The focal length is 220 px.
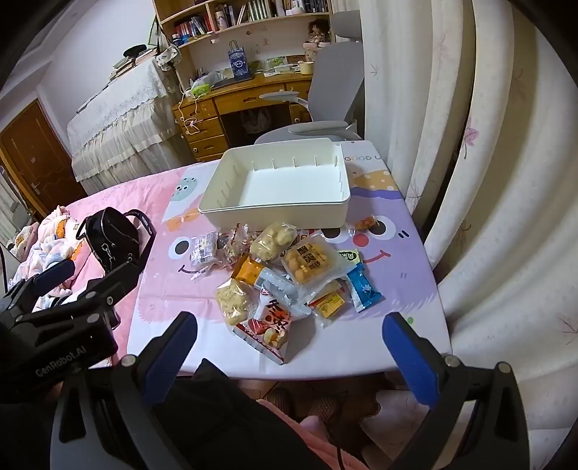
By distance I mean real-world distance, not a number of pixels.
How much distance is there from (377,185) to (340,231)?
0.598 ft

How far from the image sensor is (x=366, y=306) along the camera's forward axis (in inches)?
13.94

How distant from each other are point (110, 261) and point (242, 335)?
0.64 m

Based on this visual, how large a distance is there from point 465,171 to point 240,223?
1.406ft

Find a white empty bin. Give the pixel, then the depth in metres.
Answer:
[275,213], 0.428 metres

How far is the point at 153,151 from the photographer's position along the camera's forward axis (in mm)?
1398

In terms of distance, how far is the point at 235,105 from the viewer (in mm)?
1233

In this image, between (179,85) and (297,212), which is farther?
(179,85)

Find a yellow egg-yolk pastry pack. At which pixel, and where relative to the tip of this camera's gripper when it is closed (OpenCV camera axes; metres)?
(311, 266), offset (0.033, -0.008, 0.225)

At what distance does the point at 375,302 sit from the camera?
363 millimetres

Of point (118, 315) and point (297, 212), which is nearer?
point (297, 212)

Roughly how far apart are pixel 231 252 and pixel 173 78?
5.744 feet

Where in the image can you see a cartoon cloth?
(405, 275)

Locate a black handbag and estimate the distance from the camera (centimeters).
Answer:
(112, 242), 60.0 centimeters

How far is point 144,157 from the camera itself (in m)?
1.44

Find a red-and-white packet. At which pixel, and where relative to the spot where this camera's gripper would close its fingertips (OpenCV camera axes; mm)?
[269,331], offset (-31, 86, 184)

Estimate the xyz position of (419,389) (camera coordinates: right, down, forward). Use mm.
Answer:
(56, 61, 69)

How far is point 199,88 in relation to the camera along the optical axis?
1154 mm

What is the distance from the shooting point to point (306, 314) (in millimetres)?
356

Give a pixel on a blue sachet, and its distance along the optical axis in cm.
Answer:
[363,289], 35.8 cm

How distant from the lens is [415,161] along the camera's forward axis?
1.255 ft

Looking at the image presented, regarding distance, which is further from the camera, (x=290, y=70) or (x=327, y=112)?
(x=290, y=70)

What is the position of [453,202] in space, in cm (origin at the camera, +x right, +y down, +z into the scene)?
(26.1, -7.4, 27.6)
